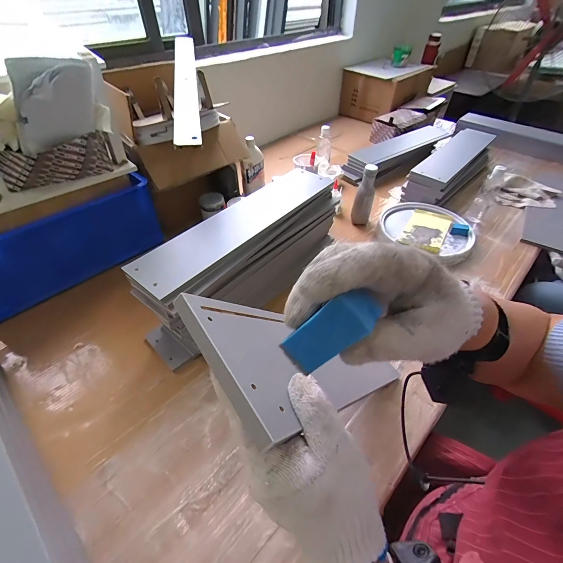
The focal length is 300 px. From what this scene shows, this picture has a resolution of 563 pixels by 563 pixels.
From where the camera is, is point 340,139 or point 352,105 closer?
point 340,139

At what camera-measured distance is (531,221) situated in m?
1.140

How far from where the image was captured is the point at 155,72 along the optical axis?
100.0 centimetres

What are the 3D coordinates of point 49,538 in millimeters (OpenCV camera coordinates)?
(-321, 356, 420)

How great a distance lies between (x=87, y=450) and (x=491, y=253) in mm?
1212

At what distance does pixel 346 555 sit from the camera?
18.9 centimetres

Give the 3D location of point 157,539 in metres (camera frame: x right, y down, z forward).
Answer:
(-0.194, 0.403, 0.474)

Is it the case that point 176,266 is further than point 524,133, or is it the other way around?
point 524,133

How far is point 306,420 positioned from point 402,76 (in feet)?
7.234

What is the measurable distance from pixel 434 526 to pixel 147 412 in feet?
1.718

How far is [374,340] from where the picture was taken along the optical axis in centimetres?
17.0

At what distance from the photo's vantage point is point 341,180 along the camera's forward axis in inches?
51.53

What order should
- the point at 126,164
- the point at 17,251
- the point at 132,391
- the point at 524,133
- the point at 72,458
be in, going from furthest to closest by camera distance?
1. the point at 524,133
2. the point at 126,164
3. the point at 17,251
4. the point at 132,391
5. the point at 72,458

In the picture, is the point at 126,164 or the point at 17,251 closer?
the point at 17,251

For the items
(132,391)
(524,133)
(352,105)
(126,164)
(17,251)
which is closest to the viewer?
(132,391)

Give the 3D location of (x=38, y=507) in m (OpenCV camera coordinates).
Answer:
(-0.357, 0.332, 0.446)

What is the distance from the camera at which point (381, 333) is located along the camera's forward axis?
0.562ft

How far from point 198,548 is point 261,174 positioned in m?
1.060

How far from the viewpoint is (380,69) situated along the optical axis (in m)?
1.932

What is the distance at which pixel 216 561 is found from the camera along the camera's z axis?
0.456m

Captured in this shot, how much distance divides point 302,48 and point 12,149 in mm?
1509

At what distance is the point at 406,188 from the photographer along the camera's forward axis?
1198 mm

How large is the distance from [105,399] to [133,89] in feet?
3.194
